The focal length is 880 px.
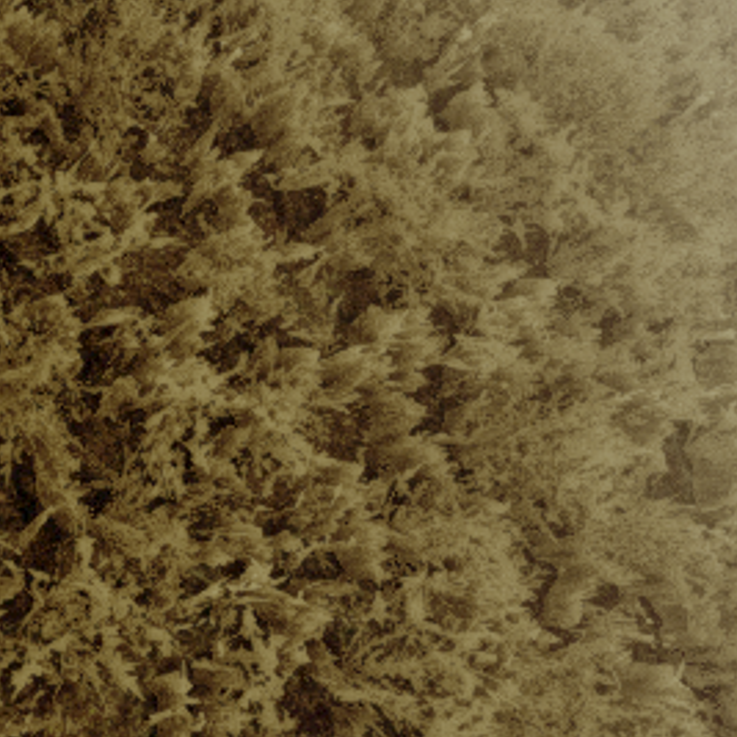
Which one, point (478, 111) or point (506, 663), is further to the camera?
point (478, 111)

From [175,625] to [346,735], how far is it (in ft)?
2.64

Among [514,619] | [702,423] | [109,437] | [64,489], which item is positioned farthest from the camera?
[702,423]

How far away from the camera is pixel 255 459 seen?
3529 mm

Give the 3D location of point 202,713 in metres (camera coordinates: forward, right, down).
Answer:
(3.16, -0.59, 1.15)

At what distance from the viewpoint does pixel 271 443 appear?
3.49 meters

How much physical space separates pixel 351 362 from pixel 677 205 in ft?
8.68

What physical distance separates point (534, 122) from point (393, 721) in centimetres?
280

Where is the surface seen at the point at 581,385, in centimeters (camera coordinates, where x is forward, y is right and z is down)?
(479, 103, 4)

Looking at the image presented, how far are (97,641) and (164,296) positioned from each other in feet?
4.41

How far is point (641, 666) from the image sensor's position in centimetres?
462

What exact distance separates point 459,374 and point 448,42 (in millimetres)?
1765

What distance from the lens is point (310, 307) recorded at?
4106mm

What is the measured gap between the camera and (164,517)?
3.07 meters

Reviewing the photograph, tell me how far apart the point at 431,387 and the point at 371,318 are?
611 millimetres

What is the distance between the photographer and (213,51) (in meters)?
4.05

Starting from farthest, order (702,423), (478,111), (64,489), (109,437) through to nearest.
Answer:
(702,423), (478,111), (109,437), (64,489)

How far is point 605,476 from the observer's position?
4.67m

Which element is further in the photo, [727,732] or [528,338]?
[727,732]

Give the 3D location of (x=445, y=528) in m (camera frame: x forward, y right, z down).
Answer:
(3.79, 0.27, 0.61)

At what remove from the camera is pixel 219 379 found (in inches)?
129

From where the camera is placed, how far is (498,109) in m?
4.73

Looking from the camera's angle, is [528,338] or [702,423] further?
[702,423]
